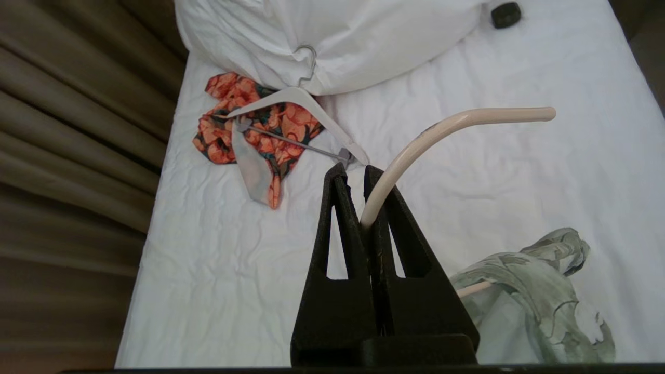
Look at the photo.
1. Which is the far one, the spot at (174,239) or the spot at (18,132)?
the spot at (18,132)
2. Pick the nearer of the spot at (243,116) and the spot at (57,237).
the spot at (243,116)
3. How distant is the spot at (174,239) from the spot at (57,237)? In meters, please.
0.90 meters
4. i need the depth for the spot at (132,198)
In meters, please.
1.51 meters
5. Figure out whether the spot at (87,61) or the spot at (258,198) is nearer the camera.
the spot at (258,198)
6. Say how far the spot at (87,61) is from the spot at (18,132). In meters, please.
0.41 meters
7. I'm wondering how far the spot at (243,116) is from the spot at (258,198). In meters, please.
0.25 meters
